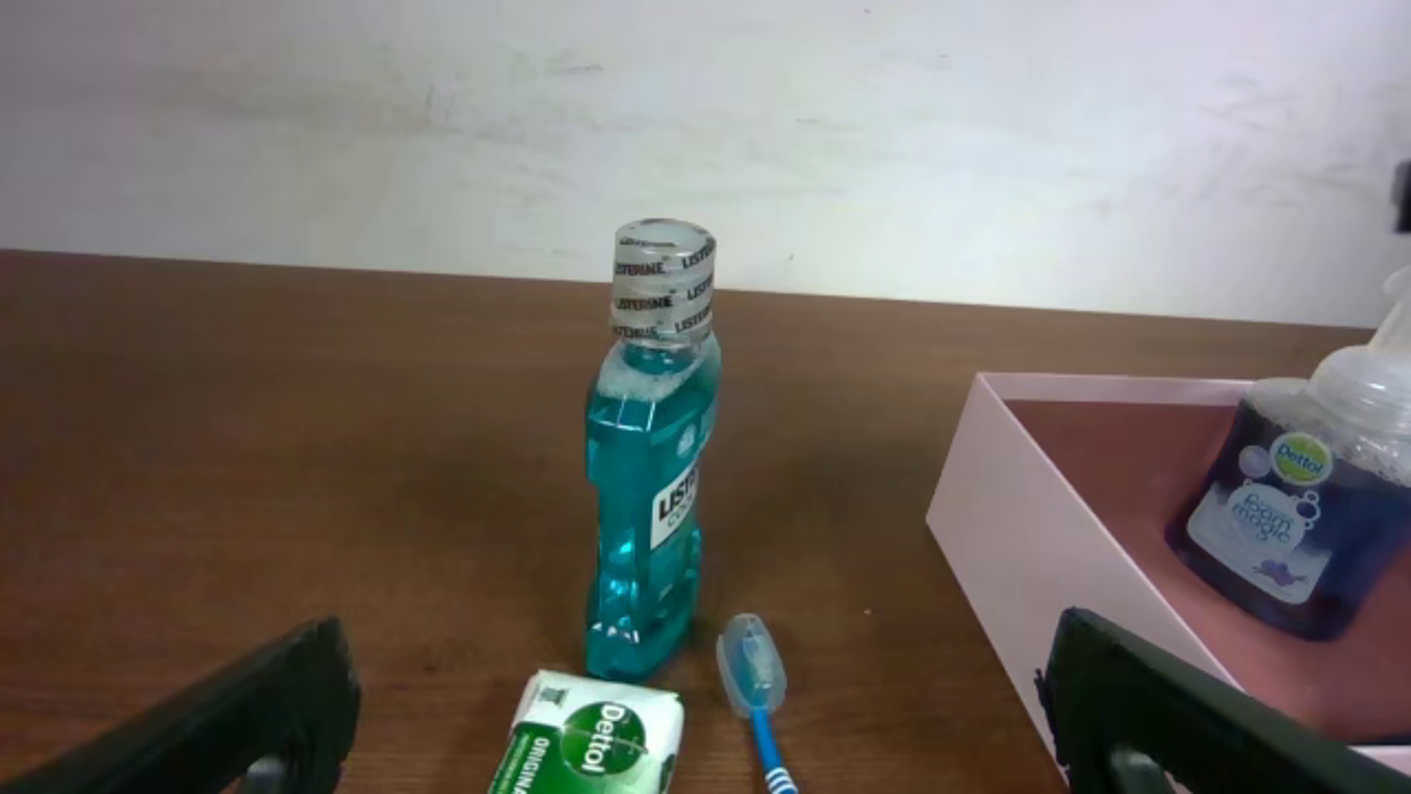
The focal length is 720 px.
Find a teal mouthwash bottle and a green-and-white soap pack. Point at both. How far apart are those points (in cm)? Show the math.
Teal mouthwash bottle: at (658, 376), depth ≈ 22.4 cm
Green-and-white soap pack: at (596, 731), depth ≈ 23.1 cm
Gap across the image ≈ 11.6 cm
Depth gap = 23.1 - 22.4 = 0.7 cm
Distance = √(gap across the image² + depth gap²) = √(11.6² + 0.7²) = 11.6 cm
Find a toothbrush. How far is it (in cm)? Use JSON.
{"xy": [746, 658], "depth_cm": 27.6}
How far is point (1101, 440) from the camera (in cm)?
36.0
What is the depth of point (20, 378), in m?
0.421
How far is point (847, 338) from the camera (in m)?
0.571
